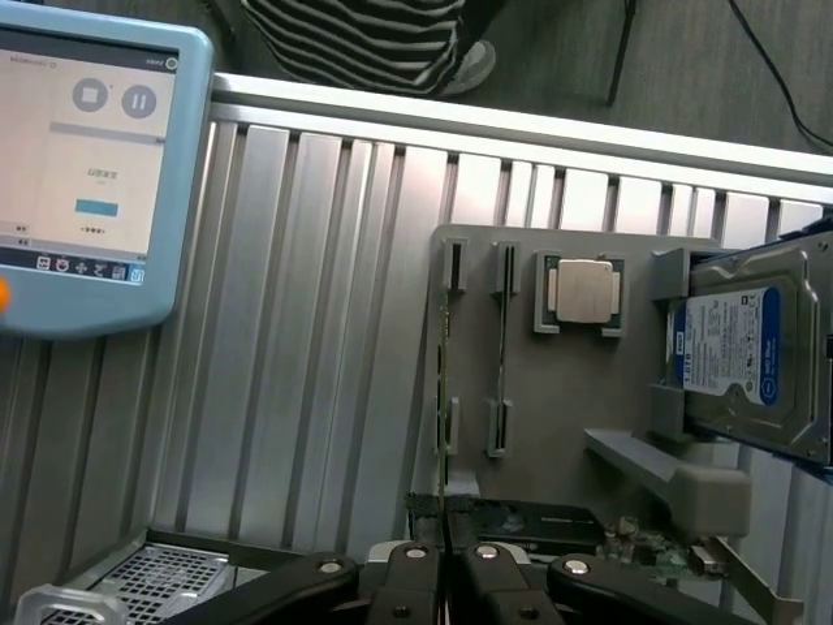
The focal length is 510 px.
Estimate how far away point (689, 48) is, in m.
1.248
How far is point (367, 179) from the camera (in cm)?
38.1
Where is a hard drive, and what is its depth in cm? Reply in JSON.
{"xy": [750, 337], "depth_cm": 26.4}
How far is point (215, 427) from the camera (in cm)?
37.3
